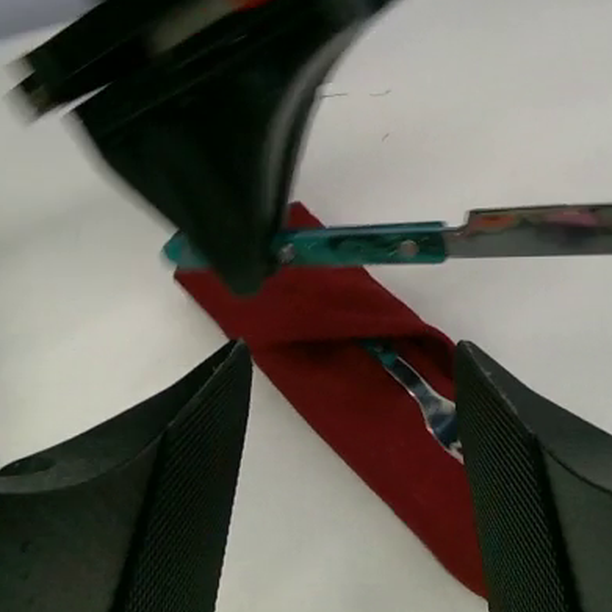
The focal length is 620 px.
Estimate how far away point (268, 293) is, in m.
0.371
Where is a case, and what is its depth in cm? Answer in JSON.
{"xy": [343, 362], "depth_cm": 35.4}
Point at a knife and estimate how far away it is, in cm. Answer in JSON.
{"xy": [608, 229], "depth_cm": 16.0}
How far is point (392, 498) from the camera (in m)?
0.320
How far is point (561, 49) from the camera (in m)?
0.576
